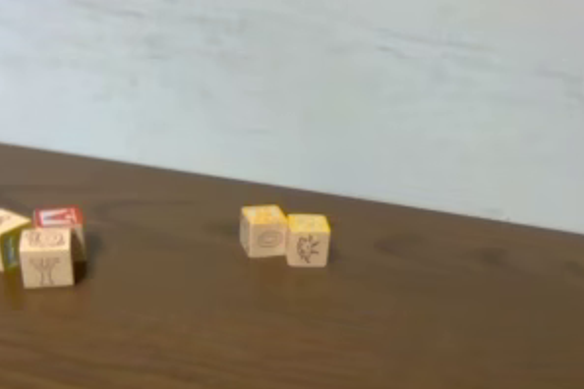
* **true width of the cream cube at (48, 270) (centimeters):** 3
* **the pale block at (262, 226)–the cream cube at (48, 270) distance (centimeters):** 15
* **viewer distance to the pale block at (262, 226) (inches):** 19
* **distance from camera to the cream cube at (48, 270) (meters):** 0.41
